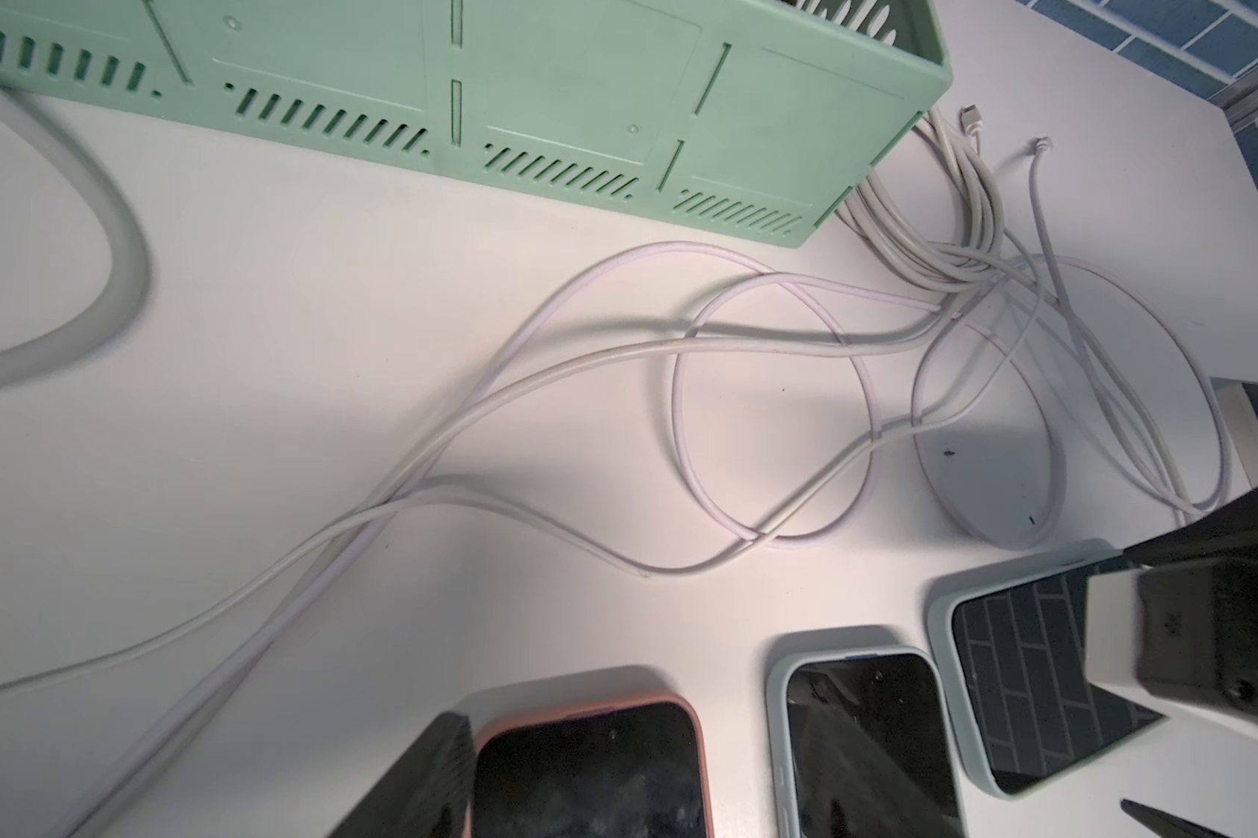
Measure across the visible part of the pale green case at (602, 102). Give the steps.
Actual size ≈ 28.0 cm
Endpoints: (90, 102), (933, 102)
Size in the image = 933 − 90 = 843 px
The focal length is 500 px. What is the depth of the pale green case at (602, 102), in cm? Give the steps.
Depth = focal length × actual size ÷ size in the image = 500 × 28.0 ÷ 843 = 16.6 cm
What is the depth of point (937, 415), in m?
0.252
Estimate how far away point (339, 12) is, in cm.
14.0
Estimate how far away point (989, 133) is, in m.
0.346
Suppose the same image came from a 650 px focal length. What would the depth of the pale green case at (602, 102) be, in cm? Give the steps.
Depth = focal length × actual size ÷ size in the image = 650 × 28.0 ÷ 843 = 21.6 cm
